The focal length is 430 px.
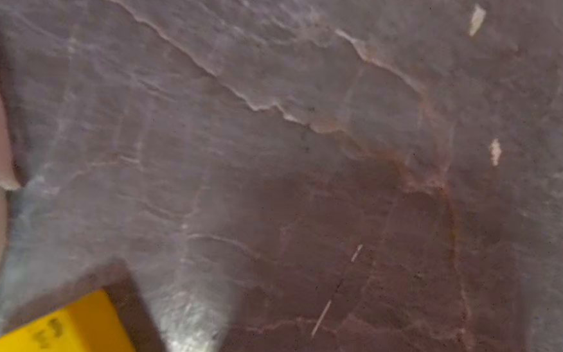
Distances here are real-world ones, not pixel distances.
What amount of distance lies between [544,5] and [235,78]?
0.07 meters

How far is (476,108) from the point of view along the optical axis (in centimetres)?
9.8

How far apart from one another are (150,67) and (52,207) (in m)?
0.04

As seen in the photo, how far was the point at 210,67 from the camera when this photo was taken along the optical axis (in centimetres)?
11.0

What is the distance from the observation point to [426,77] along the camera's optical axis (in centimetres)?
10.0

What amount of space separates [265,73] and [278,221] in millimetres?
33

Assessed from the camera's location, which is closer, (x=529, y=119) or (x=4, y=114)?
(x=529, y=119)

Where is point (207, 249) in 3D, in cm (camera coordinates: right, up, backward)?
(-1.7, -1.7, -11.2)

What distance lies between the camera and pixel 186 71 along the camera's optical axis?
111 mm

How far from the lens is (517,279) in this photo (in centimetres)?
9.7

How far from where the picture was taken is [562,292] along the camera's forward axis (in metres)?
0.10

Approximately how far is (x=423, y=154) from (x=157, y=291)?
2.87 inches

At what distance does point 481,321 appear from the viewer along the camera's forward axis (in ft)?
0.33

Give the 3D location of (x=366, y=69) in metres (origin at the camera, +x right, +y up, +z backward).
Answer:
(0.021, 0.023, -0.103)

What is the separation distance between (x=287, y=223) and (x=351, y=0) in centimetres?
5.2

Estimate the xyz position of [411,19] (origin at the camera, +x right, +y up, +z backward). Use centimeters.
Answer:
(3.1, 3.4, -10.0)

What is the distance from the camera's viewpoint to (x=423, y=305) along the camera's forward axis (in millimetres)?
102

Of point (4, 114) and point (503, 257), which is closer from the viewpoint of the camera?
point (503, 257)

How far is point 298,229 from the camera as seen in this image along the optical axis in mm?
107

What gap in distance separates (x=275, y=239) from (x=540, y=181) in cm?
6.7
